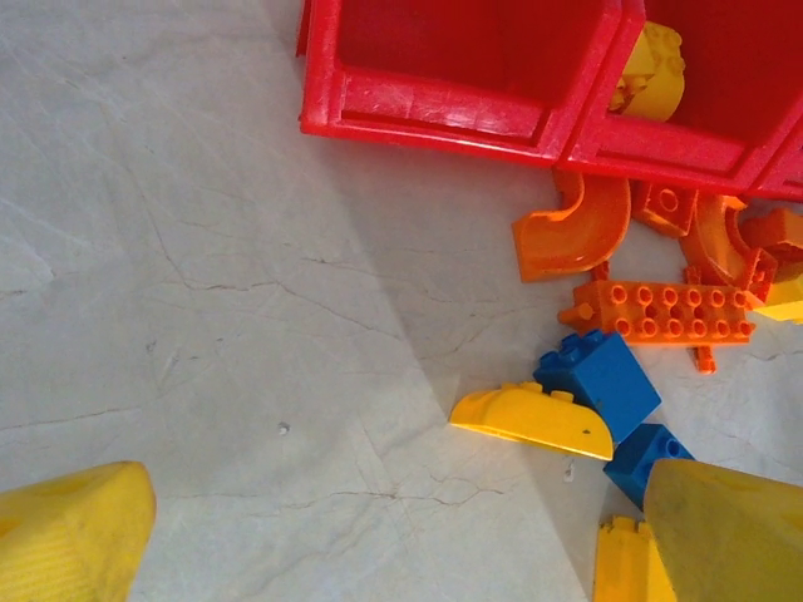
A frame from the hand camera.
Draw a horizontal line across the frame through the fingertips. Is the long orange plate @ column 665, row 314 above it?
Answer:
Yes.
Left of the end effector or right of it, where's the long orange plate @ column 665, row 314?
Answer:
Right.
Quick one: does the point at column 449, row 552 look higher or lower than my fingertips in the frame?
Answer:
Lower.
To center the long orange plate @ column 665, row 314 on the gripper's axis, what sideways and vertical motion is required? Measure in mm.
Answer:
Right by 137 millimetres, down by 41 millimetres.
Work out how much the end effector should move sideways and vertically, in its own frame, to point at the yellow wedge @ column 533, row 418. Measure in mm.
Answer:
Right by 56 millimetres, down by 57 millimetres.
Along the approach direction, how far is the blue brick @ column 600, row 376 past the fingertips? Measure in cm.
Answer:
10.9 centimetres.
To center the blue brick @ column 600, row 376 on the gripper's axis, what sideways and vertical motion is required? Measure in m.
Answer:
Right by 0.089 metres, down by 0.050 metres.
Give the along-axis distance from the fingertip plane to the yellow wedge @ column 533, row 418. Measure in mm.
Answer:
90 millimetres.
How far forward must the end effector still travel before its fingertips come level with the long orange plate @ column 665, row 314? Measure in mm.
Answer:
151 millimetres.
